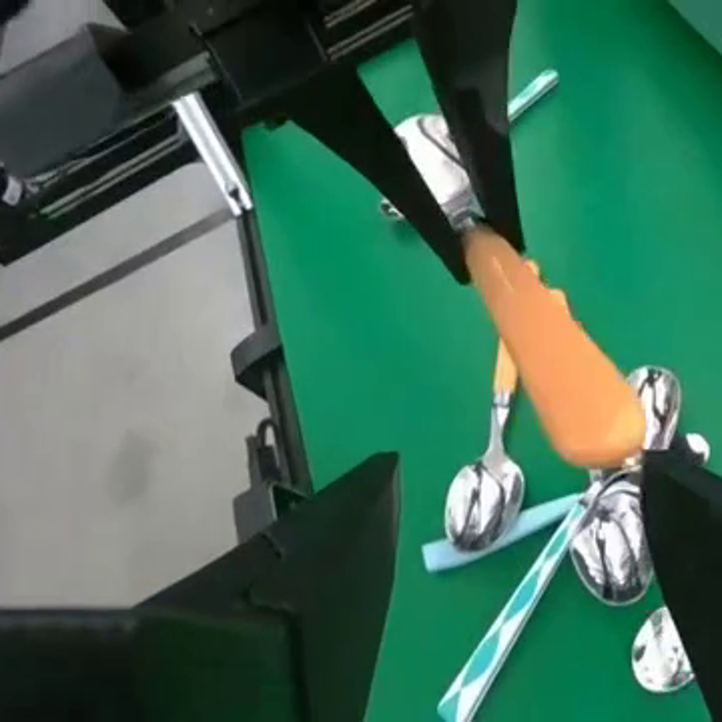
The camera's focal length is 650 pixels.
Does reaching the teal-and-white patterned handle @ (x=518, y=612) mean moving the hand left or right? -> right
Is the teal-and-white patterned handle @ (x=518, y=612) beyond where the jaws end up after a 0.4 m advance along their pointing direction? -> no
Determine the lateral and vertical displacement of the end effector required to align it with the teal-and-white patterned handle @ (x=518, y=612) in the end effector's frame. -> 0.020 m to the right, 0.167 m down
